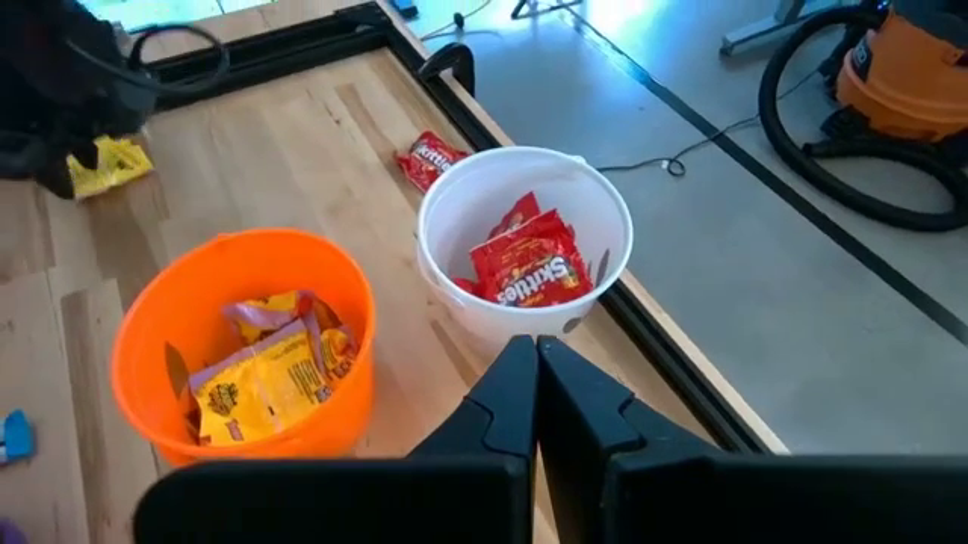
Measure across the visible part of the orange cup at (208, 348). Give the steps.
True size: about 14.5 cm
Edges: (112, 354), (373, 338)
Apparent size = sqrt((373 - 112)^2 + (354 - 338)^2) = 261 px
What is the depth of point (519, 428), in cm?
6.5
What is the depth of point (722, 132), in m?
1.910
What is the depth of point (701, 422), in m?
0.374
